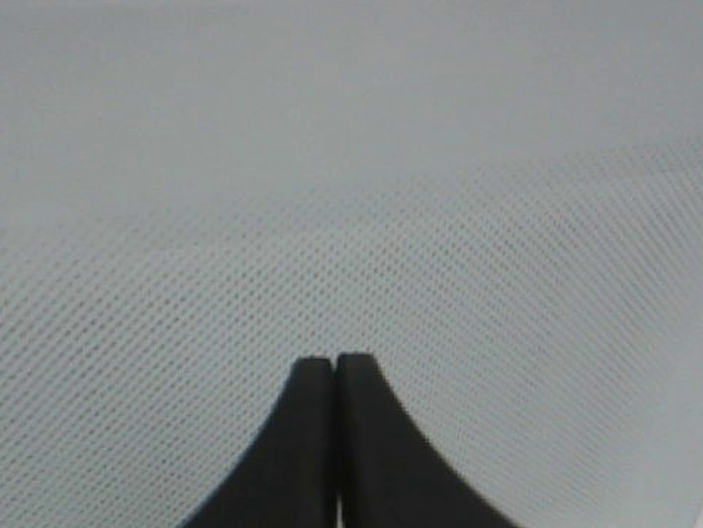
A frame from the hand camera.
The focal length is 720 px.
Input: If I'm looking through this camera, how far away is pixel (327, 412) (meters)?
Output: about 0.098m
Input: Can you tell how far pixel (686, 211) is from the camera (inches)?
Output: about 8.8in
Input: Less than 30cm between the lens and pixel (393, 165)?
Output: yes
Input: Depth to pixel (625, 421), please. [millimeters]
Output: about 261mm
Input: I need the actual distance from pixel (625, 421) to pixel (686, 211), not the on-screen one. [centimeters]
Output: about 8.1cm
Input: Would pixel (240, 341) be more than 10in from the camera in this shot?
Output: no
